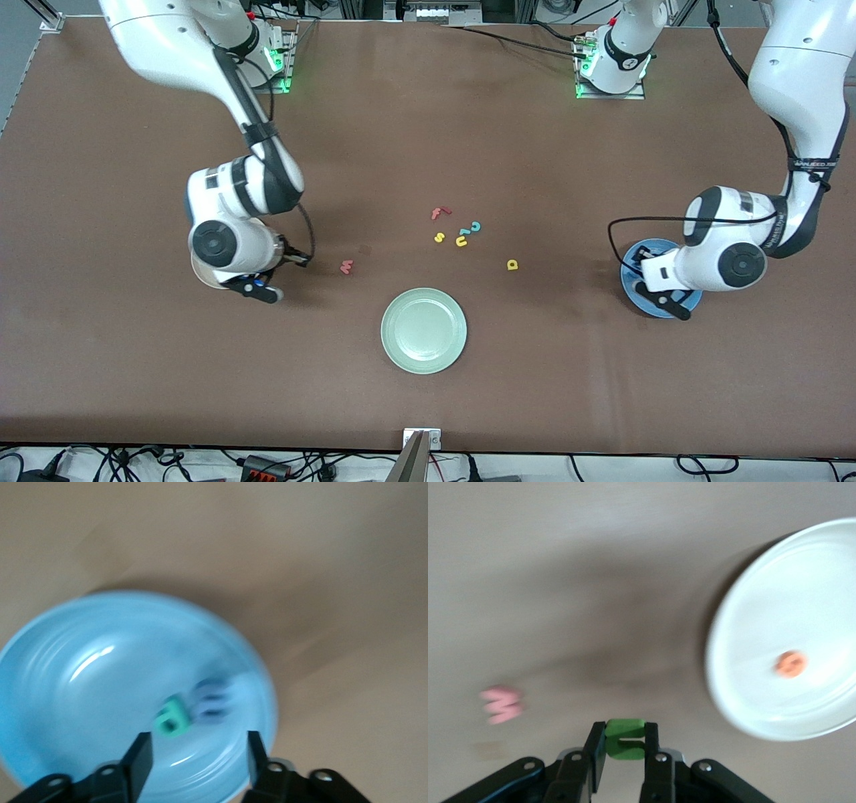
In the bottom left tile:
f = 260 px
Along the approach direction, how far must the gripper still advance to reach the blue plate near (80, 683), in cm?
2.8

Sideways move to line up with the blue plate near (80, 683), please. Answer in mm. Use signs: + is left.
89

